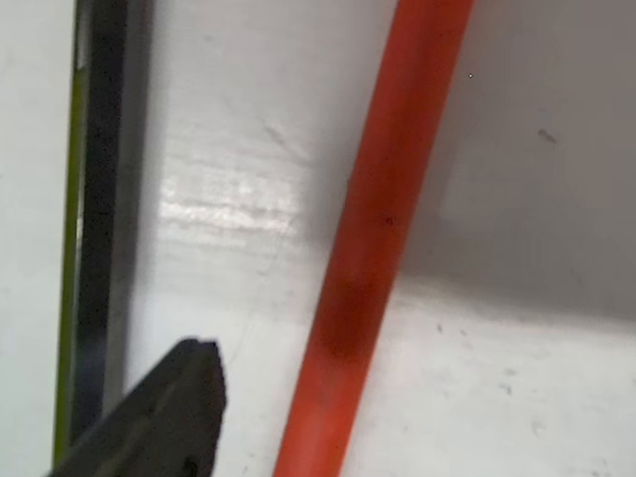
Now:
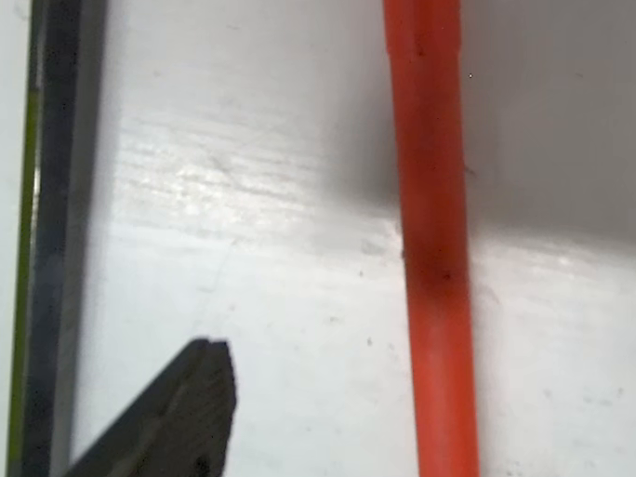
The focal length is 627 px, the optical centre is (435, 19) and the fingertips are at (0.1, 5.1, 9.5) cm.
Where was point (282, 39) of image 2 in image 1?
out of view
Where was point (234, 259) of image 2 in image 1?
[291, 240]
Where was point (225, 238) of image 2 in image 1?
[281, 217]
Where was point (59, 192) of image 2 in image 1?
[107, 167]
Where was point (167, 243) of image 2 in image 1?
[220, 223]
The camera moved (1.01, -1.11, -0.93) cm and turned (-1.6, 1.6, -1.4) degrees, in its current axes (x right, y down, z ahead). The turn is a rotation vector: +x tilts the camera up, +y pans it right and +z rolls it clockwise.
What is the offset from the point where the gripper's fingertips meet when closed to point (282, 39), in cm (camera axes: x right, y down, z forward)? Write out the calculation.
Match in image 1: out of view, so can't triangulate
Depth by eye: about 12.3 cm
Right of the camera = (x - centre x) * depth / focal length = (282 - 435) * 12.3 / 627 = -3.0 cm
Down from the camera = (y - centre y) * depth / focal length = (39 - 19) * 12.3 / 627 = 0.4 cm
From the fingertips = (right, down, depth) - fingertips = (-3.0, 0.4, 12.3) - (0.1, 5.1, 9.5) = (-3.1, -4.7, 2.8) cm
If I closed now, would that point be between the fingertips? no
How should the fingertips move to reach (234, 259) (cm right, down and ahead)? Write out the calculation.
Match in image 1: (291, 240)
Lens distortion: small
Without the rotation = (291, 240) rotated by (1.6, -1.6, 1.4) degrees = (269, 218)
Disparity in y = 218 - 259 = -41 px
Pixels from centre = 218 - 19 = 199 px
Depth = (focal length * move down - pixels from centre * move ahead) / disparity = (627 * (-1.11) - 199 * (-0.93)) / (-41) = (-695.97 - (-185.07)) / (-41) = -510.9 / (-41) = 12.5 cm
Right of the camera: about -4.0 cm
Down from the camera: about 4.5 cm
From the fingertips = (right, down, depth) - fingertips = (-4.0, 4.5, 12.5) - (0.1, 5.1, 9.5) = (-4.1, -0.6, 3.0) cm
If I closed now, would that point be between the fingertips? no
